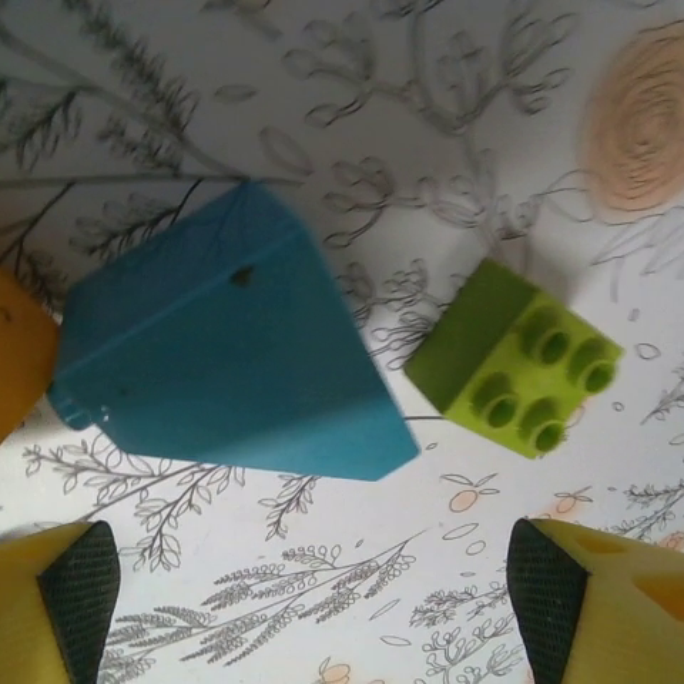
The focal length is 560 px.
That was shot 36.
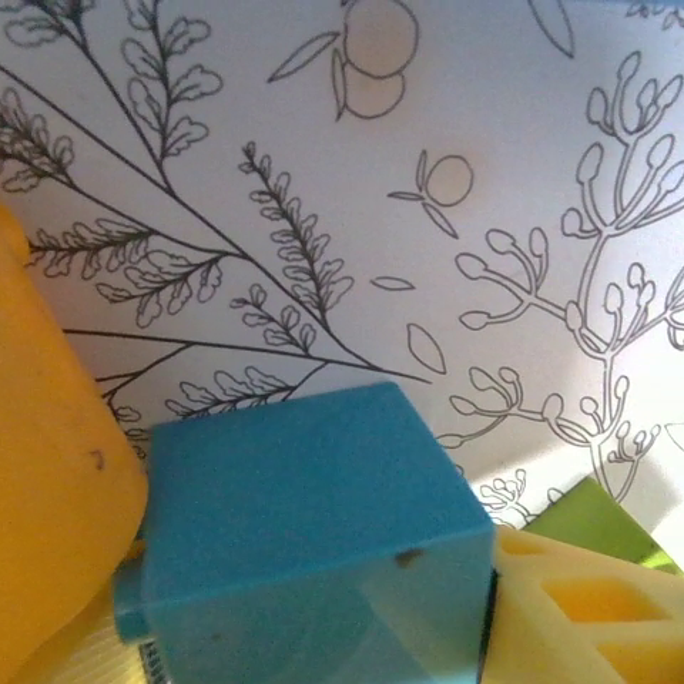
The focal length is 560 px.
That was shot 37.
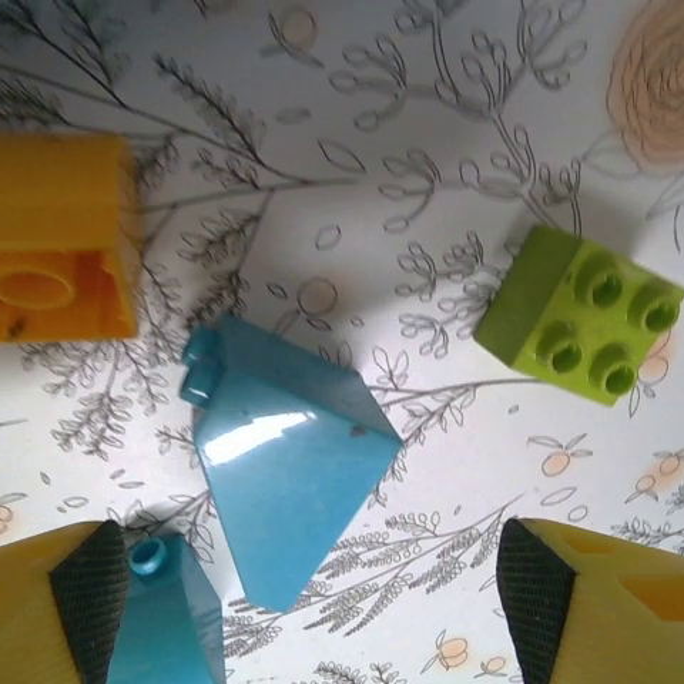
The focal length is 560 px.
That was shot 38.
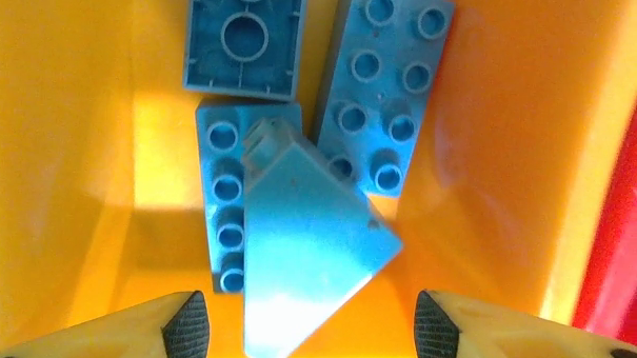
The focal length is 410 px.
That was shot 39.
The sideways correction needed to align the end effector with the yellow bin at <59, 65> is 5.4 cm left.
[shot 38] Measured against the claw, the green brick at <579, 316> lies right.
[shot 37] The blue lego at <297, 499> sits 3.1 cm from the gripper's fingertips.
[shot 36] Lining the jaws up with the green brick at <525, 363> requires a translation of 4.3 cm right and 2.0 cm up.
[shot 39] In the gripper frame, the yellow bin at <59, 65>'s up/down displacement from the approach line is 5.2 cm up.
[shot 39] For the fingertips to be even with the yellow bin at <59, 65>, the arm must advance 1.7 cm.
